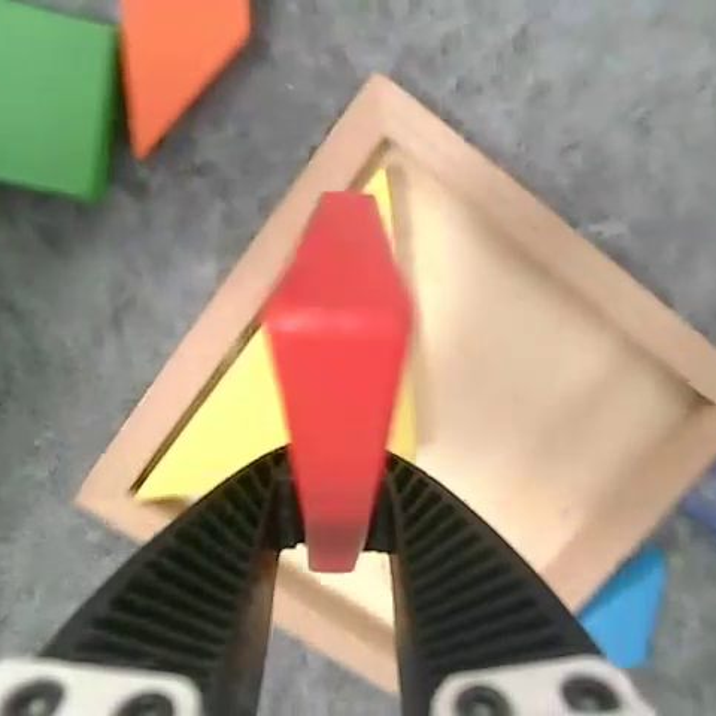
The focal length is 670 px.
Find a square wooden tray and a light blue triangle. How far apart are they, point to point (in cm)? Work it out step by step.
Square wooden tray: pixel (575, 406), depth: about 17.6 cm
Light blue triangle: pixel (622, 612), depth: about 18.6 cm
Offset across the image: about 5.9 cm
Depth offset = 18.6 - 17.6 = 1.0 cm
Total distance = sqrt(offset across the image^2 + depth offset^2) = sqrt(5.9^2 + 1.0^2) = 6.0 cm
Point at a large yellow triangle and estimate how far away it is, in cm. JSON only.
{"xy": [237, 424], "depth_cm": 17.0}
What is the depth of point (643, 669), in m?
0.200
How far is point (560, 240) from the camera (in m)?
0.160
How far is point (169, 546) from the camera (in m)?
0.097
